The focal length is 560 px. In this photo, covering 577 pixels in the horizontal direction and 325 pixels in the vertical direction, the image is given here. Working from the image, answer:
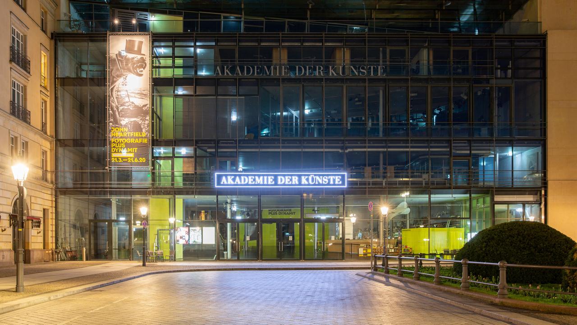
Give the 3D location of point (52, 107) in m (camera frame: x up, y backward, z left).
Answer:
(3.67, -37.41, 15.83)

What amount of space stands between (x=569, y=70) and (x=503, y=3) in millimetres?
7492

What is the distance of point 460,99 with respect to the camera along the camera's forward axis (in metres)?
37.7

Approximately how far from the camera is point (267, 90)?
123 feet

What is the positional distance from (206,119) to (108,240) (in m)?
10.6

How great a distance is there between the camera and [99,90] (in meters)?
37.9

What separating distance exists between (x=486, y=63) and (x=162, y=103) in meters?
22.1

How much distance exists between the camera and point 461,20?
42656mm

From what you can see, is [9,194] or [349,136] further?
[349,136]

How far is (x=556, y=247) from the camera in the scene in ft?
54.6

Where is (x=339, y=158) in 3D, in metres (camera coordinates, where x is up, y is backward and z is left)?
(0.26, -37.25, -3.38)

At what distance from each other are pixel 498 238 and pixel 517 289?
2.80 metres

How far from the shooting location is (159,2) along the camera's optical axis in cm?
4084

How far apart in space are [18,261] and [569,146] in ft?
110

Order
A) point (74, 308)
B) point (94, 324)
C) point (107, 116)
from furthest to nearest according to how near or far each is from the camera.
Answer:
point (107, 116) → point (74, 308) → point (94, 324)

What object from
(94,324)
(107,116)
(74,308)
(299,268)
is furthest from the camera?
(107,116)

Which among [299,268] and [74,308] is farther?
[299,268]

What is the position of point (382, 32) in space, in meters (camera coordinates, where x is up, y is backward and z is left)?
(8.83, -38.06, -6.40)

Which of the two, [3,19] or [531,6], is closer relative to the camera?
[3,19]

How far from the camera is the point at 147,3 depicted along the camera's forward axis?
4072cm

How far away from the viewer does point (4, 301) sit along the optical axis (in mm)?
14961

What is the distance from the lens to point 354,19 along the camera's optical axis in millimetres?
42562

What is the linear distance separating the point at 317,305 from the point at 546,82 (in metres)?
29.7
